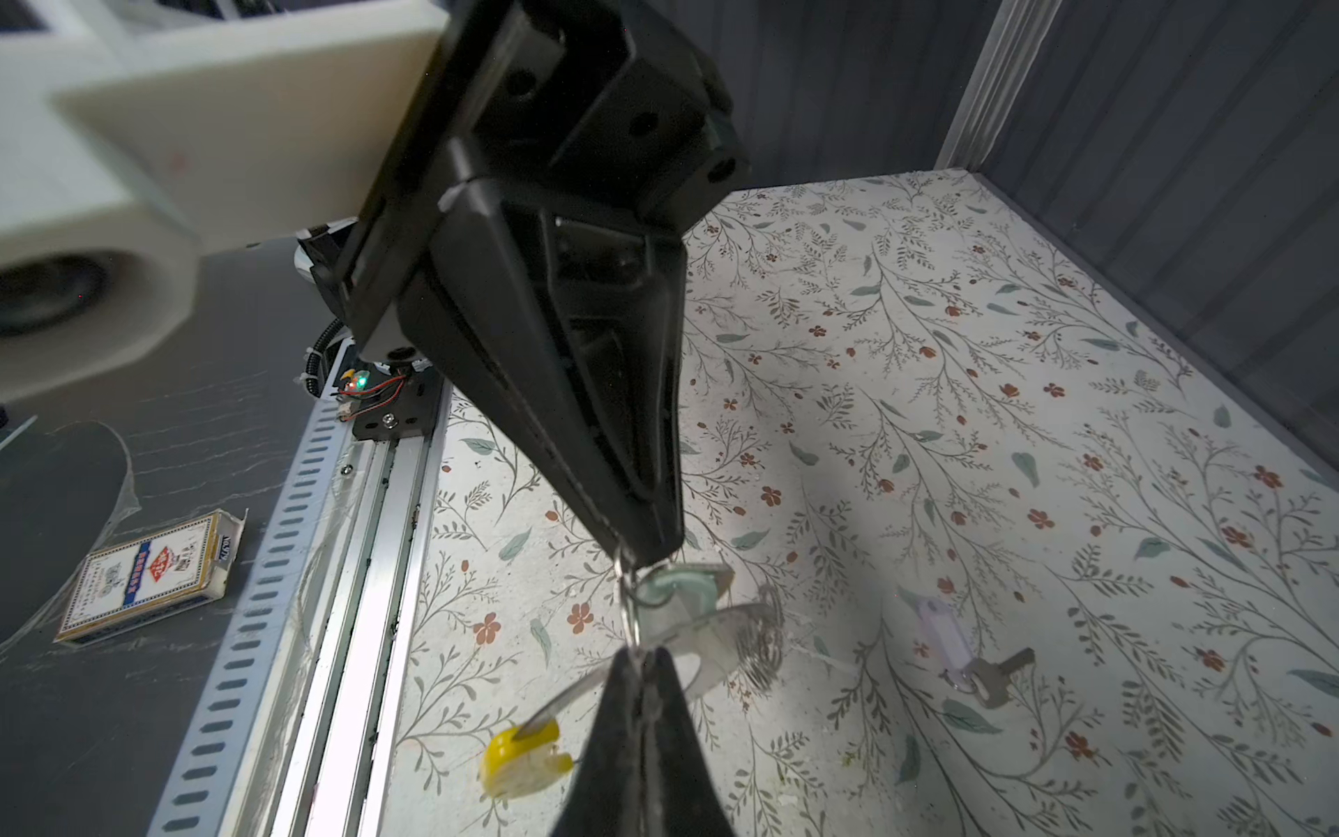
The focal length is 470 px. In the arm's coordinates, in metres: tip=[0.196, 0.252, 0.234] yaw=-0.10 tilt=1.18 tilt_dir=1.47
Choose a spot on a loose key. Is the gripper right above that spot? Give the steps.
Loose key: pixel (989, 677)
Going straight down, the gripper lands at: (642, 784)
Gap right in the image ≈ 0.217 m
Gap up in the image ≈ 0.046 m
Image right, in the arm's axes = (cos(yaw), sin(yaw)) = (cos(-0.10), sin(-0.10)) = (0.995, -0.100)
Image up, in the arm's axes = (-sin(yaw), cos(yaw)) = (0.100, 0.995)
Move = gap right × image right + gap up × image up = 0.217 × (0.995, -0.100) + 0.046 × (0.100, 0.995) = (0.221, 0.024) m
Goal = tip + move = (0.196, 0.252) + (0.221, 0.024) = (0.417, 0.276) m
Distance to move = √(0.221² + 0.024²) = 0.222 m
Lined up (within 0.02 m)? 0.222 ≥ 0.02, so no
